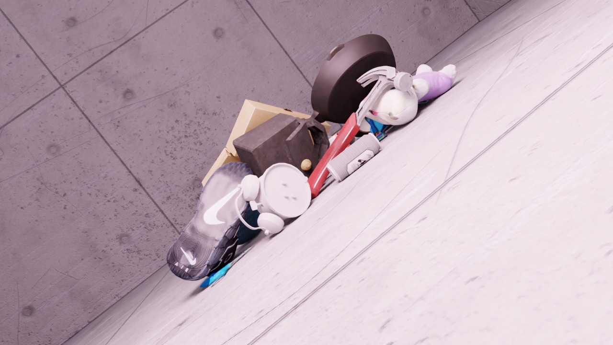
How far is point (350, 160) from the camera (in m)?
0.826
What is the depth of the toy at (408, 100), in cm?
96.5
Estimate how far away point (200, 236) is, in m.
0.837
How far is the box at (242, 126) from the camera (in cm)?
108.3
